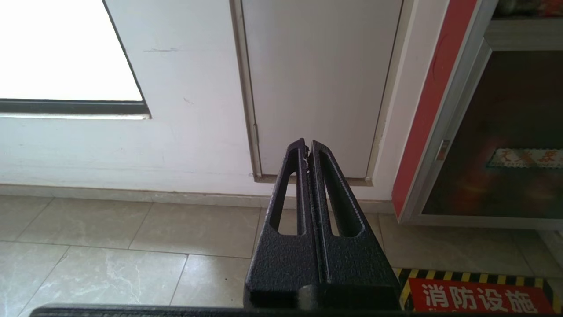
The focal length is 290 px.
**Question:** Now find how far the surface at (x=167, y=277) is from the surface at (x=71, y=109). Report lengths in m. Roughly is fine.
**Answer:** 0.9

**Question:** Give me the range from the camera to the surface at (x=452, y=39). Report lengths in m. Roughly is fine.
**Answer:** 0.8

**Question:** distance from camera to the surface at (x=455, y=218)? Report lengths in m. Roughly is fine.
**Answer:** 1.2

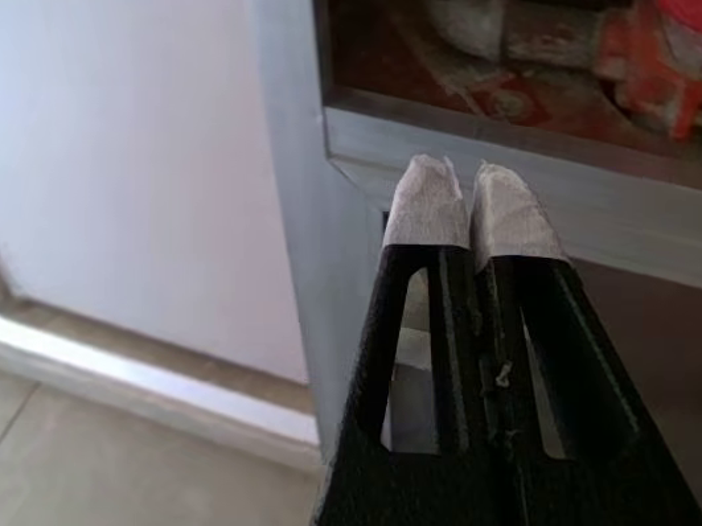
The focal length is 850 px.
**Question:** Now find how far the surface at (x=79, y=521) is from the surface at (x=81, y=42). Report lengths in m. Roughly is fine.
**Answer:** 0.8

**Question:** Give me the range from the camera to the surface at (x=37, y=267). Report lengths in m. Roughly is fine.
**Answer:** 1.3

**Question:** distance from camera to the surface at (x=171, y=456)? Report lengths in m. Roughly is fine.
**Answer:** 1.4

